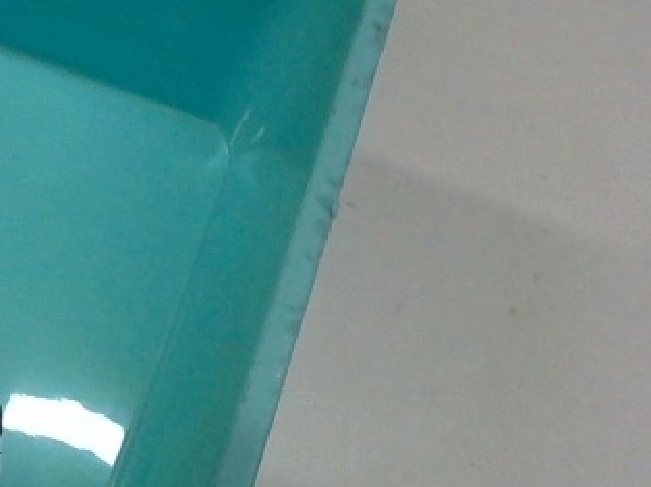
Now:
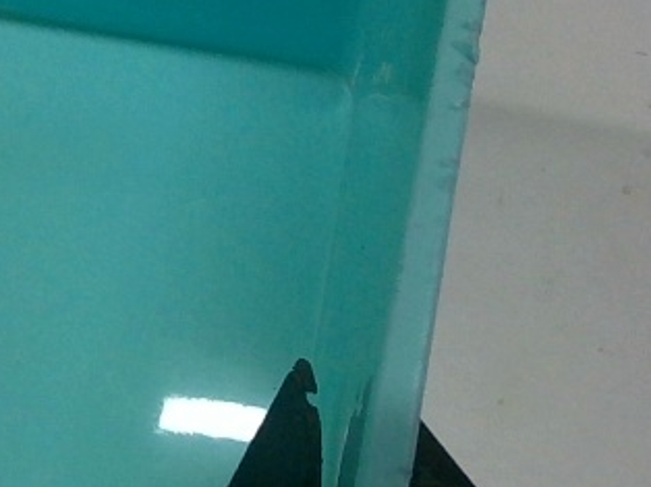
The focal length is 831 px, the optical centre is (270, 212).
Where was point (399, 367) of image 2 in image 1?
moved
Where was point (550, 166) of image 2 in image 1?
[479, 283]
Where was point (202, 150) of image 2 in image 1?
[156, 235]
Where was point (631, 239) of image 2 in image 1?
[543, 361]
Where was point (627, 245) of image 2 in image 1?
[538, 367]
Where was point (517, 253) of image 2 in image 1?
[439, 366]
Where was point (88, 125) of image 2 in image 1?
[46, 197]
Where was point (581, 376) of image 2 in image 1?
out of view
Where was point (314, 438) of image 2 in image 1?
on the gripper
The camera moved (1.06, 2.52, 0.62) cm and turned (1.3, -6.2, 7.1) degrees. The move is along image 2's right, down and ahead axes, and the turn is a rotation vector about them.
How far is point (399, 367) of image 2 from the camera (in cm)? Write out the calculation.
Match in image 1: it moved, so can't triangulate
Depth: about 7.4 cm
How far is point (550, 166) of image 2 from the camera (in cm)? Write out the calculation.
Match in image 1: (479, 283)
Lens distortion: small
With the camera's turn undone = (479, 283) rotated by (-1.3, 6.2, -7.1) degrees = (587, 272)
Parallax in y = 272 - 166 = 106 px
Pixels from centre = 272 - 212 = 60 px
Depth = (focal length * move down - pixels from centre * move ahead) / parallax = (831 * 2.52 - 60 * 0.62) / 106 = (2094.12 - 37.2) / 106 = 2056.92 / 106 = 19.4 cm
